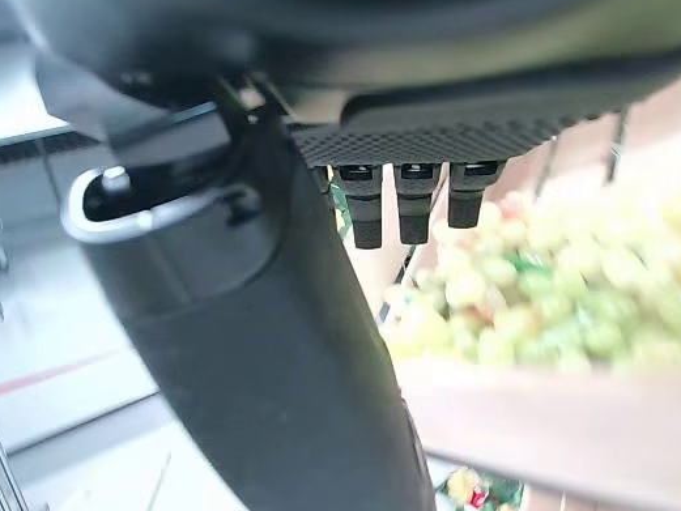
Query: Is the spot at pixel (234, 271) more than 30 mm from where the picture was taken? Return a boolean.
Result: true
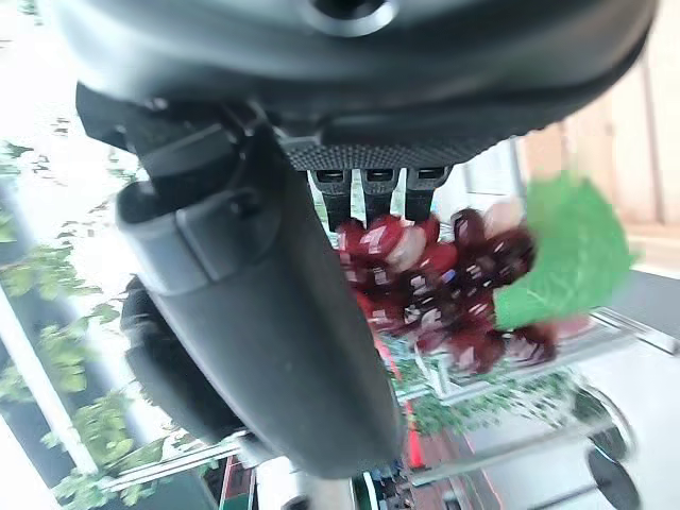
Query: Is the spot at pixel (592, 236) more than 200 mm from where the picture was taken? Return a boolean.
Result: false
